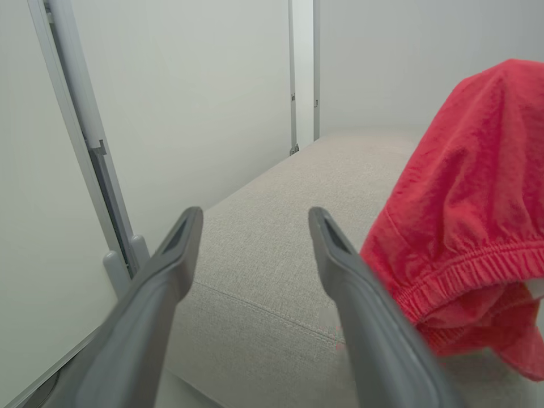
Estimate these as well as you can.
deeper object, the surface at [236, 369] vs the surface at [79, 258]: the surface at [79, 258]
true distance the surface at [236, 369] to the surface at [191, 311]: 4 inches
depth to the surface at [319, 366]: 12 inches
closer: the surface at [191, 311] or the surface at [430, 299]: the surface at [430, 299]
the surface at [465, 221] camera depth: 6 inches
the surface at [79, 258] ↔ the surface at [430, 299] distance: 27 inches
